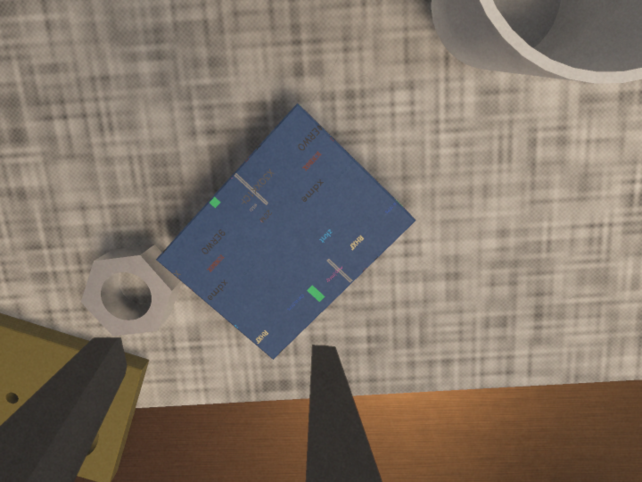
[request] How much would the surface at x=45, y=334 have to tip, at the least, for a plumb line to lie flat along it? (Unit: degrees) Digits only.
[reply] 0
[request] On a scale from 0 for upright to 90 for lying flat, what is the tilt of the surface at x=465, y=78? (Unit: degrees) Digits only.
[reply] 90
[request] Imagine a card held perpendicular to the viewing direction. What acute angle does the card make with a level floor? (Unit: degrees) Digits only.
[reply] 14
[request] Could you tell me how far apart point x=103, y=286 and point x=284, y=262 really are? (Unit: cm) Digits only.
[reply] 9.0
